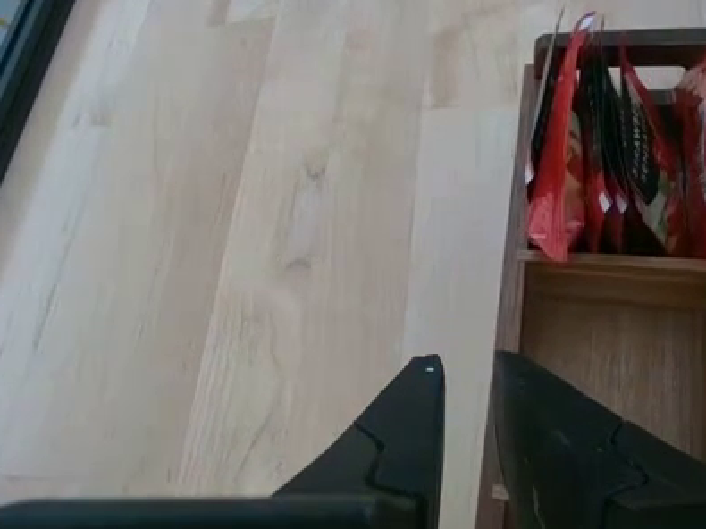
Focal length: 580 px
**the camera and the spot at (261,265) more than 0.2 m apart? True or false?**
True

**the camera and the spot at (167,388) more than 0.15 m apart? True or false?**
True

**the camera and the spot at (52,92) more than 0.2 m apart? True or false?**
True

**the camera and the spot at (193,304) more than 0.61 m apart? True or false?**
False

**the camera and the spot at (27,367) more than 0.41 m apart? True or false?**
False

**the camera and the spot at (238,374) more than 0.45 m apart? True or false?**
False

